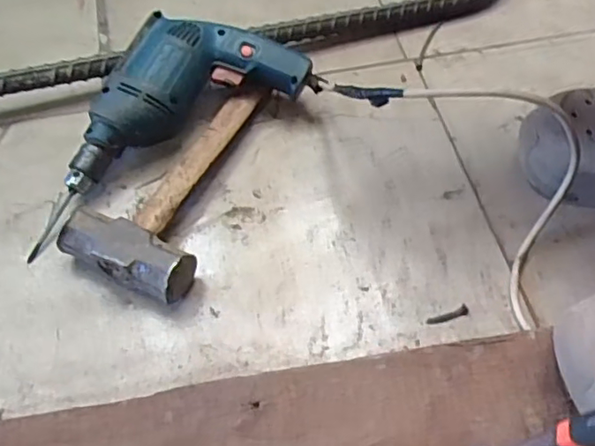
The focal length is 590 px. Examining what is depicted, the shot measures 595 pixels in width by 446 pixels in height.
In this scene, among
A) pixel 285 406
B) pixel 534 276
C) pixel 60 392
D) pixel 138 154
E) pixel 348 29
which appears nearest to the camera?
pixel 285 406

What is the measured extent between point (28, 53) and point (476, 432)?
658mm

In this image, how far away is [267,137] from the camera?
2.061ft

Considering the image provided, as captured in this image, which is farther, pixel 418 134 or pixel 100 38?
pixel 100 38

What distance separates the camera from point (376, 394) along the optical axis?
0.404m

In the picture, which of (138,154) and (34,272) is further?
(138,154)

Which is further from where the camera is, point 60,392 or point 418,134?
point 418,134

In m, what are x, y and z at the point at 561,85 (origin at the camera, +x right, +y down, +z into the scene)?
(0.301, -0.157, 0.668)

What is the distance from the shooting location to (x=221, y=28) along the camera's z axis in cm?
61.5

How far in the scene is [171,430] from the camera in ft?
1.274

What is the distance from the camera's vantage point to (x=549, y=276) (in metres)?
0.542

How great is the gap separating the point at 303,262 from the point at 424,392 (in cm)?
18.5

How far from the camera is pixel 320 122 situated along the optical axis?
2.104 ft

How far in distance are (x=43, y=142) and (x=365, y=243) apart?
0.363 metres

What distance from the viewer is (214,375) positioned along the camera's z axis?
0.496 m

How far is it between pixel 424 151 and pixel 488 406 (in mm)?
304

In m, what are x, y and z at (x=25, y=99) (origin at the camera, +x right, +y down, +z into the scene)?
(-0.297, -0.135, 0.639)

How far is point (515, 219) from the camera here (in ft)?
1.892

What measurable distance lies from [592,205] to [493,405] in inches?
10.85

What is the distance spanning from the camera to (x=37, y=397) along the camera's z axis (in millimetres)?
484

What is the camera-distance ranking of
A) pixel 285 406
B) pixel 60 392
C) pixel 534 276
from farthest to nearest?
pixel 534 276, pixel 60 392, pixel 285 406

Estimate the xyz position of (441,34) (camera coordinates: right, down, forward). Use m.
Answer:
(0.178, -0.233, 0.722)

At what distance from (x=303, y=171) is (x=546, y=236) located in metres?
0.248
